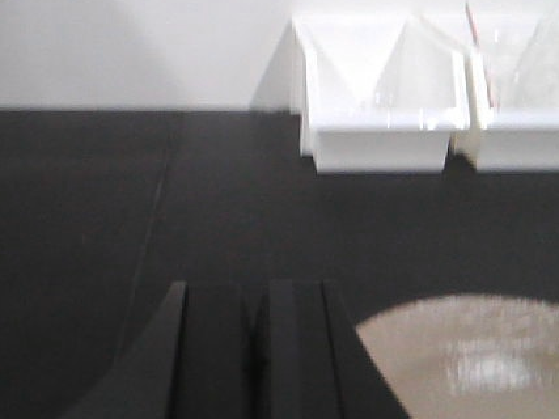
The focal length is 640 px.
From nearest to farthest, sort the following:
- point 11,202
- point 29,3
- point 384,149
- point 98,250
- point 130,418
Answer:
point 130,418, point 98,250, point 11,202, point 384,149, point 29,3

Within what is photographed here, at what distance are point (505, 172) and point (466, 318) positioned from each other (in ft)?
1.081

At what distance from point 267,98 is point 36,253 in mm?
407

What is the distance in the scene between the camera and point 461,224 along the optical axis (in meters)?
0.558

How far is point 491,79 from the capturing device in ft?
2.551

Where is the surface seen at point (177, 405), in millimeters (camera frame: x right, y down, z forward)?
(-13, 25, 85)

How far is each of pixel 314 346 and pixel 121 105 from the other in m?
0.769

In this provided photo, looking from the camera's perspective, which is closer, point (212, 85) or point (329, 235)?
point (329, 235)

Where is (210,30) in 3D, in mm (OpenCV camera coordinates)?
(-85, -221, 783)

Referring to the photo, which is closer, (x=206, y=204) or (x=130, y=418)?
(x=130, y=418)

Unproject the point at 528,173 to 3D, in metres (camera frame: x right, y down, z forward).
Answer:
(0.246, -0.036, 0.653)

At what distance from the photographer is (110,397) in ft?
0.266

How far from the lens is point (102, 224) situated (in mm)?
547

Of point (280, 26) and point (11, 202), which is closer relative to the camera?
point (11, 202)

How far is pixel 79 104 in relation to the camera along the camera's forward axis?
0.814 m

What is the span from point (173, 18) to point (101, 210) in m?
0.312

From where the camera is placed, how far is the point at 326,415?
8.2 cm

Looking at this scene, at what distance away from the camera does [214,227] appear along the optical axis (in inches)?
21.50

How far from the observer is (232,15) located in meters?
0.777

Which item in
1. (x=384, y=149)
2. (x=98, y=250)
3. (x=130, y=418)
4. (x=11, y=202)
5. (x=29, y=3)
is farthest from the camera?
(x=29, y=3)

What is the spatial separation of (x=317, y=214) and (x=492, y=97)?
31.3cm

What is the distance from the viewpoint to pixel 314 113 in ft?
1.986

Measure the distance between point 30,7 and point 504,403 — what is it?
67.9cm
